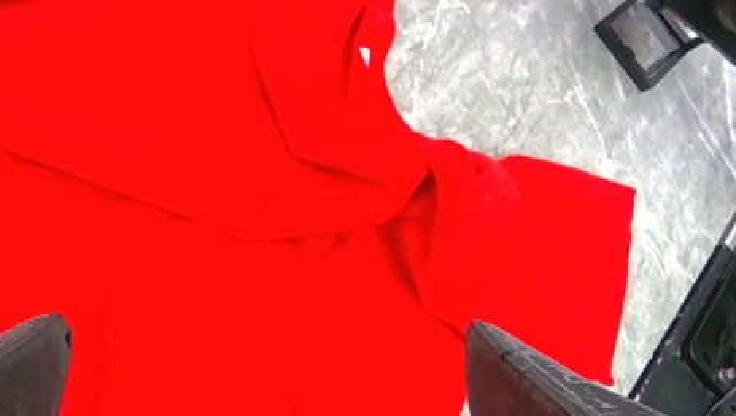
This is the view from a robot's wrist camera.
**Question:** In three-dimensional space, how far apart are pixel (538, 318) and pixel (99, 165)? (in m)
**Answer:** 0.300 m

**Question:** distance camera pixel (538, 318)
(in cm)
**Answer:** 47.4 cm

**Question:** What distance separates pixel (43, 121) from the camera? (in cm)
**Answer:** 35.2 cm

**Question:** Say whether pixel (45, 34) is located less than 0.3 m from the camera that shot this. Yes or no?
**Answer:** no

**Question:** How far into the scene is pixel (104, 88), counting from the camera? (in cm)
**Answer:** 37.4 cm

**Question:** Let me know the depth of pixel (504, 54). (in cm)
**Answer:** 54.4 cm

